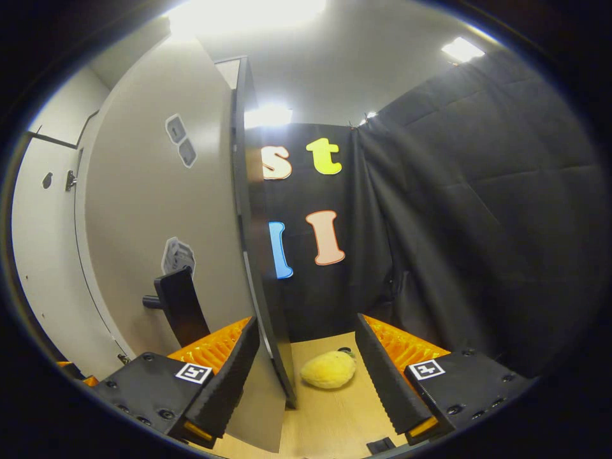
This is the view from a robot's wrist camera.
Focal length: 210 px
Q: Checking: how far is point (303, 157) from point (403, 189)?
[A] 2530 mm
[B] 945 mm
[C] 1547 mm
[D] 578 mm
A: D
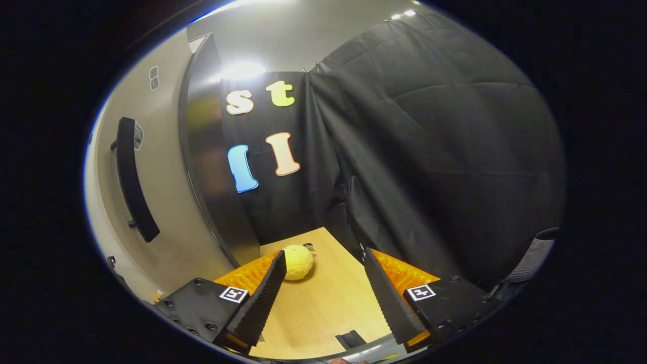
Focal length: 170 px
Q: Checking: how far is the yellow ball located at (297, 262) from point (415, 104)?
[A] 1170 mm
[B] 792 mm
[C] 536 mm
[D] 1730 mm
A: B
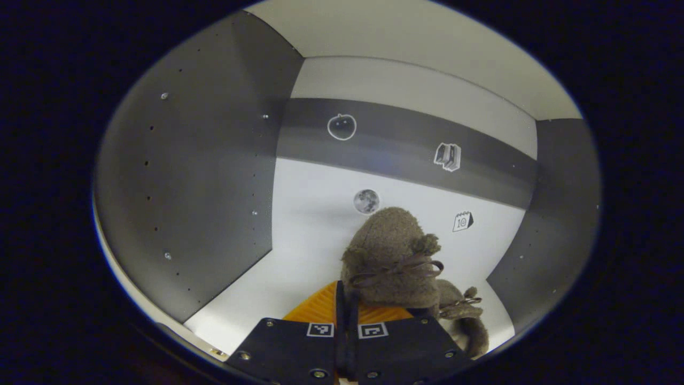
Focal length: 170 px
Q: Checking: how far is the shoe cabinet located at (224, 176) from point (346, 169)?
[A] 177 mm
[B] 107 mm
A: A
